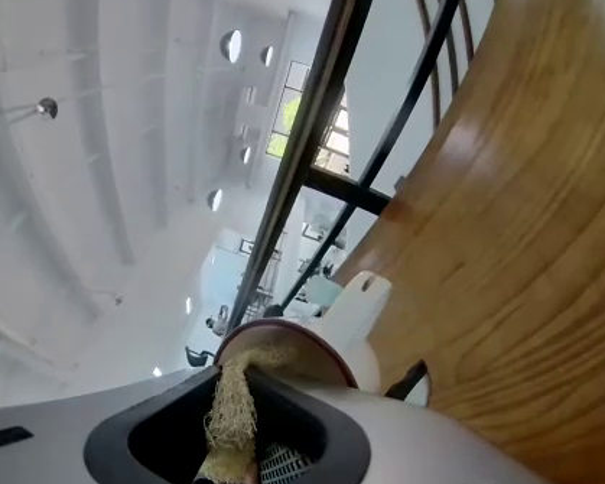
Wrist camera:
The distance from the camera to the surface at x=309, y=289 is 62cm.
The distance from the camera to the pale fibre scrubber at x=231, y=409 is 8cm.
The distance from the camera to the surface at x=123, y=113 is 219cm.
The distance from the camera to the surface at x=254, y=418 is 8cm.
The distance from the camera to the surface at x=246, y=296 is 102cm.
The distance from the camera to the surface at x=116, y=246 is 284cm.
